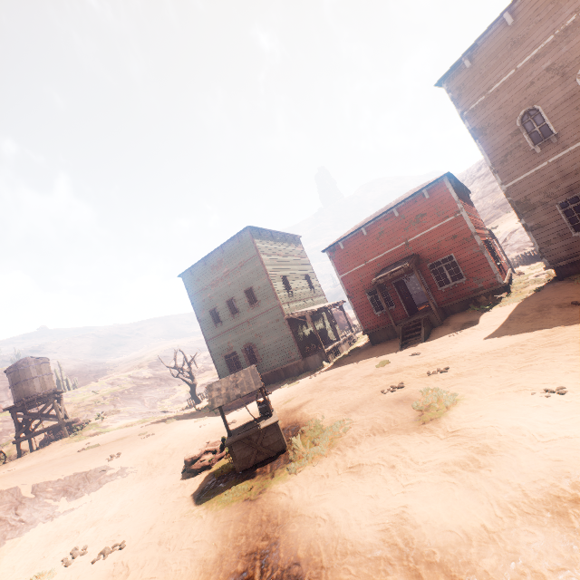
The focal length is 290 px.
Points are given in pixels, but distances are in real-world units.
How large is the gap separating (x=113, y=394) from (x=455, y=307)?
39.8 meters

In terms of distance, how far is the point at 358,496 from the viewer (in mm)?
4629

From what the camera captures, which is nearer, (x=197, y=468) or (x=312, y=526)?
(x=312, y=526)

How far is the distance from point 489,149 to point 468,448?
1414 cm

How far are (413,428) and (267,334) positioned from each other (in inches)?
618

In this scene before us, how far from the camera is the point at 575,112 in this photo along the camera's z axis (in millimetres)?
10898

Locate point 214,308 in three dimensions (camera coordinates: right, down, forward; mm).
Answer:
(-6108, 1499, 23406)

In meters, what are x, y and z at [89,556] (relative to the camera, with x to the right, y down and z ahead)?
(-4.49, 5.97, 6.49)

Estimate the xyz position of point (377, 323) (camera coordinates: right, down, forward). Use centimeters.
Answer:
(552, 209, 1831)

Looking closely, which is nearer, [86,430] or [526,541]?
[526,541]

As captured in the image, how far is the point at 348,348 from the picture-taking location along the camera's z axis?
21812mm

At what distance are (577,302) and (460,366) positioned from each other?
4.93 m

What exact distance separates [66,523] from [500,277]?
19.8 meters

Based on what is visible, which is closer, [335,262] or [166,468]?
[166,468]

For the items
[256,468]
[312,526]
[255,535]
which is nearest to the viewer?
[312,526]

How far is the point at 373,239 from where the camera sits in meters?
17.7

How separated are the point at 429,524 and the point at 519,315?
9.82 metres

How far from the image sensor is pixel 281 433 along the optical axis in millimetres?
7812

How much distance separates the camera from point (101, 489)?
35.8 ft

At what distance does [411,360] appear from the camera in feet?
36.3

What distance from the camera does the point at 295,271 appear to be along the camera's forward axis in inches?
966

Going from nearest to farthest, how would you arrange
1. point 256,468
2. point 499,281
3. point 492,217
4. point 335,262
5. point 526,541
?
point 526,541 → point 256,468 → point 499,281 → point 335,262 → point 492,217

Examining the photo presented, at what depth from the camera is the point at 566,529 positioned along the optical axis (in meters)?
2.80
